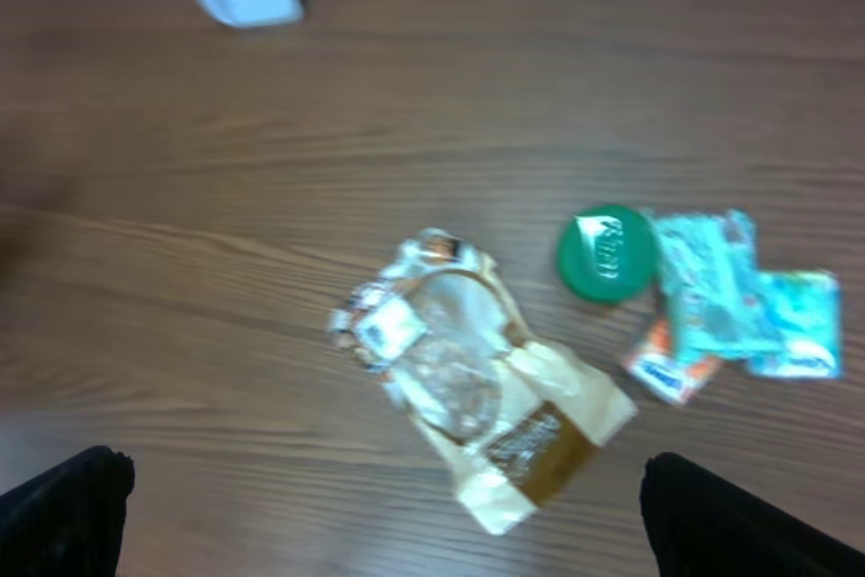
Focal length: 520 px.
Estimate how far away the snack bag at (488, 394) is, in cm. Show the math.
Real span ≈ 21.4 cm
Edge pixels: (376, 281), (569, 476)
Span in pixels = √((569 - 376)² + (476 - 281)²) = 274 px
Depth = focal length · real span / span in pixels = 520 · 21.4 / 274 = 40.6 cm
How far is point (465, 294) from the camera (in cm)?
41.6
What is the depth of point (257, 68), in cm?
51.3
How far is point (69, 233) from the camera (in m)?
0.553
